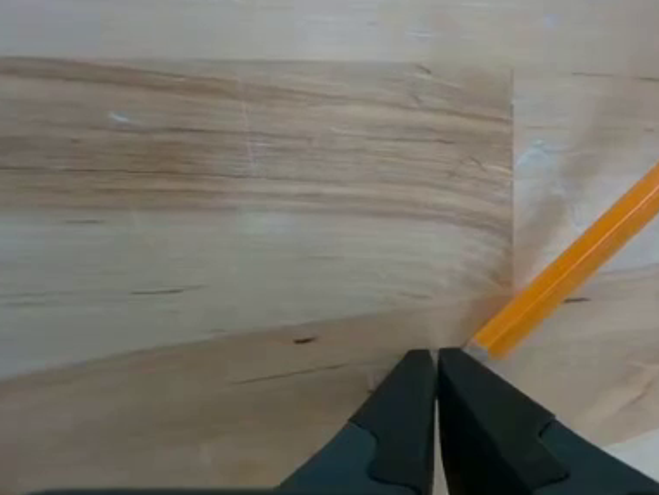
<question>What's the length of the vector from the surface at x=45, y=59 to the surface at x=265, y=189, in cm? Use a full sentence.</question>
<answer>The segment joining the surface at x=45, y=59 and the surface at x=265, y=189 has a length of 4 cm.</answer>
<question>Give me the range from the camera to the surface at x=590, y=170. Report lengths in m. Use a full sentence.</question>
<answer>Relative to the camera, the surface at x=590, y=170 sits at a depth of 0.11 m.</answer>
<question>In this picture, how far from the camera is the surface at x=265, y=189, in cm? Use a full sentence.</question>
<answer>In this image, the depth of the surface at x=265, y=189 is roughly 9 cm.</answer>
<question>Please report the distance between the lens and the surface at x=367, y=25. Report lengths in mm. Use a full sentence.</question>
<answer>The depth of the surface at x=367, y=25 is 94 mm.</answer>
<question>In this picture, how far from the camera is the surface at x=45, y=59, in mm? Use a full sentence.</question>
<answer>From where the picture was taken, the surface at x=45, y=59 is about 83 mm away.</answer>
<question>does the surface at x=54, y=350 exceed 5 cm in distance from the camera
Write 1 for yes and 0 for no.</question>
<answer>1</answer>
